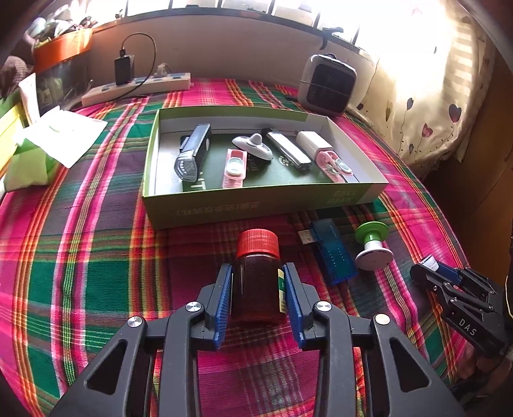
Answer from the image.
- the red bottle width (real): 1 inch
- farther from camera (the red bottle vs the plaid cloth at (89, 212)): the plaid cloth
